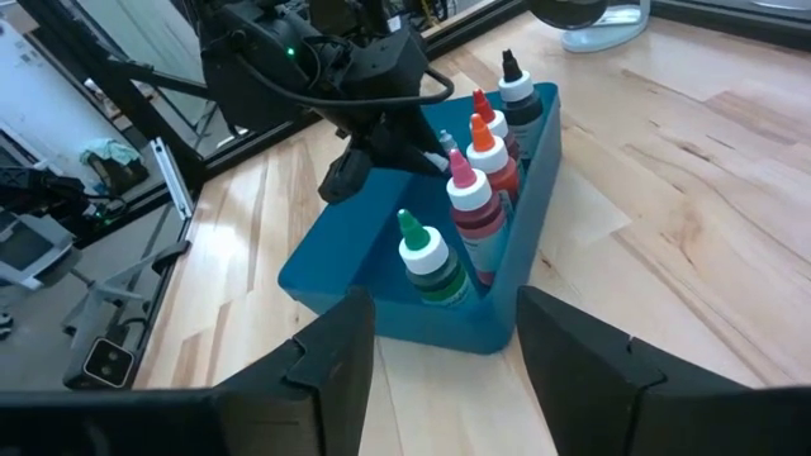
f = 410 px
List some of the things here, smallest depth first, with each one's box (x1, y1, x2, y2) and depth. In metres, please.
green capped bottle: [398, 209, 478, 307], 0.245 m
pink capped bottle: [446, 149, 509, 286], 0.272 m
blue plastic bin: [279, 84, 561, 353], 0.410 m

